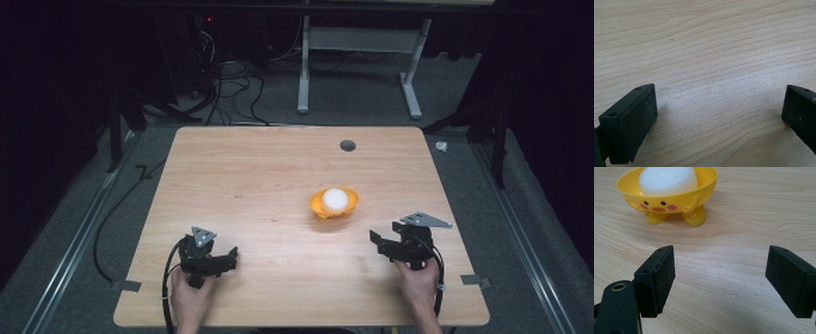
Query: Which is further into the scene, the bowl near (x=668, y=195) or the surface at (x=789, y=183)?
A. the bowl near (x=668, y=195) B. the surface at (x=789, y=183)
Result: B
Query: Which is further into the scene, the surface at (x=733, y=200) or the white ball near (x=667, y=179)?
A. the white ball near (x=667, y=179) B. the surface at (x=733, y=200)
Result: B
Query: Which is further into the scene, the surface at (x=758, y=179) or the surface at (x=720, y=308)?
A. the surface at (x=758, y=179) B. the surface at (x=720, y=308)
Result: A
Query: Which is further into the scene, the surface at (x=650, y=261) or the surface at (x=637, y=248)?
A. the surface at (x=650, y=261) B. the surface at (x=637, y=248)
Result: B
